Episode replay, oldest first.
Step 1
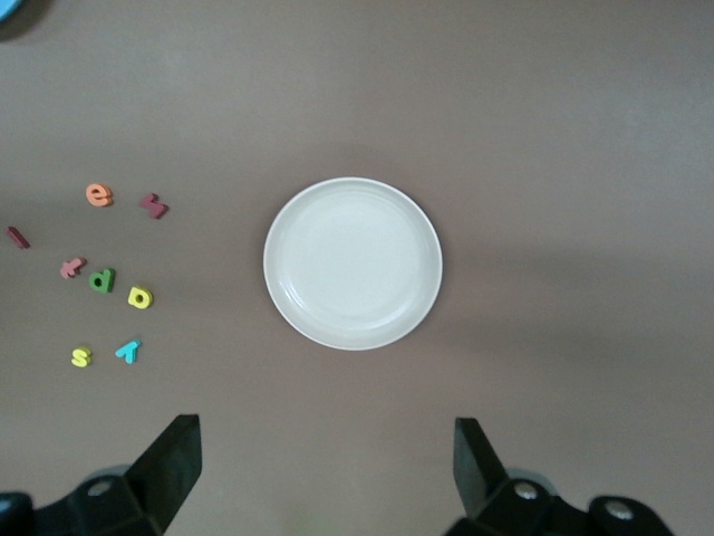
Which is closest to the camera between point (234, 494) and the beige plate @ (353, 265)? beige plate @ (353, 265)
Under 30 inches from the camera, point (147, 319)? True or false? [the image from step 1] True
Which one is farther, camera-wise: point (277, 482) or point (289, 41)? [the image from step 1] point (277, 482)
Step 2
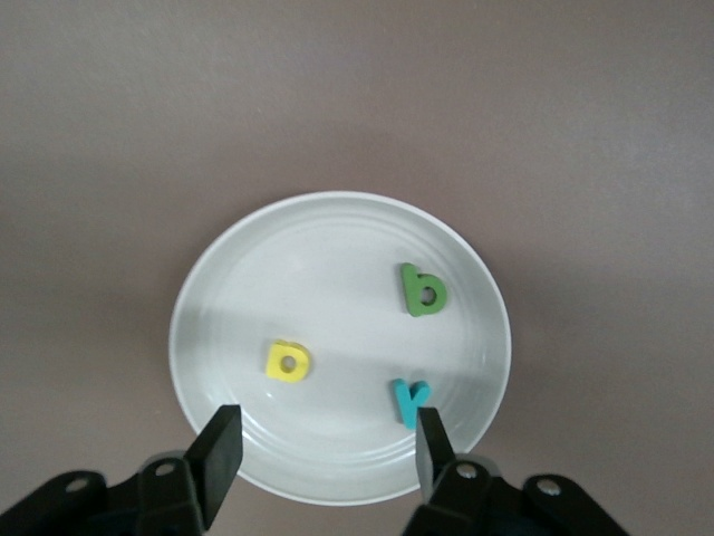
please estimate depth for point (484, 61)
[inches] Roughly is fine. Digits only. 9
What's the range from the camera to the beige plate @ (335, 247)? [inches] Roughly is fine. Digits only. 10
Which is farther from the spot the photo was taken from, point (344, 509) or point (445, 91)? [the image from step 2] point (344, 509)
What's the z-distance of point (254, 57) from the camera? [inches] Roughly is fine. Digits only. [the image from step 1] 18
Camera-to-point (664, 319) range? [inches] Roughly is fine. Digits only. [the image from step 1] 20
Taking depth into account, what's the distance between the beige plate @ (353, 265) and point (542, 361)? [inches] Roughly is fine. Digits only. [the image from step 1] 10
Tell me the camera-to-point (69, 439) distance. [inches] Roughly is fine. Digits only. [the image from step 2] 11
